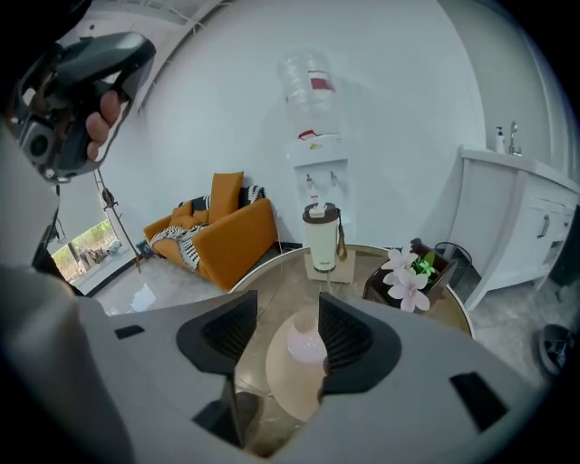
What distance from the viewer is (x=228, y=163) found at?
111.4 cm

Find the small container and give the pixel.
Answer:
(305, 344)

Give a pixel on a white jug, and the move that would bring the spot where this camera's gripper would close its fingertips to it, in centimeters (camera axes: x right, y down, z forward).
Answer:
(318, 236), offset (7.2, -3.1, 21.0)

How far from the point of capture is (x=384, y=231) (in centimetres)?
85.3

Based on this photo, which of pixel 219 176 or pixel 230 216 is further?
pixel 219 176

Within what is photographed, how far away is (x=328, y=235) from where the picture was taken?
313mm

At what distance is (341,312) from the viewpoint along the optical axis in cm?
6.5

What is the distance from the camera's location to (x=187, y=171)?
4.520ft

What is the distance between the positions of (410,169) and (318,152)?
1.963 feet

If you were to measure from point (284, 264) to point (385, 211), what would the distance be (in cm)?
75.6

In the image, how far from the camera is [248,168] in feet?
3.489

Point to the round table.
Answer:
(271,282)

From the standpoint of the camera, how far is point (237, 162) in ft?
3.536

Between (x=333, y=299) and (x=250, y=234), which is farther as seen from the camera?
(x=250, y=234)

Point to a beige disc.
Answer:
(287, 385)

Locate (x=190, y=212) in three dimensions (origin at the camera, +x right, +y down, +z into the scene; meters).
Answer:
(-1.243, -0.186, 1.471)

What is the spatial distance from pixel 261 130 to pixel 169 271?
5.875 feet

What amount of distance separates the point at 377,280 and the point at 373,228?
772 mm

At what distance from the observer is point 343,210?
63.0 centimetres

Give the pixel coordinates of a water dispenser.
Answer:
[312, 171]

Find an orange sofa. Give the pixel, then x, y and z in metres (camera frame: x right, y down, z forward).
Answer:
(218, 235), at (-0.397, 0.043, 0.702)

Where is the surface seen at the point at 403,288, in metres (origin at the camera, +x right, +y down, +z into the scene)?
(0.178, 0.096, 0.168)

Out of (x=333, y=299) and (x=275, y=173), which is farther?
(x=275, y=173)
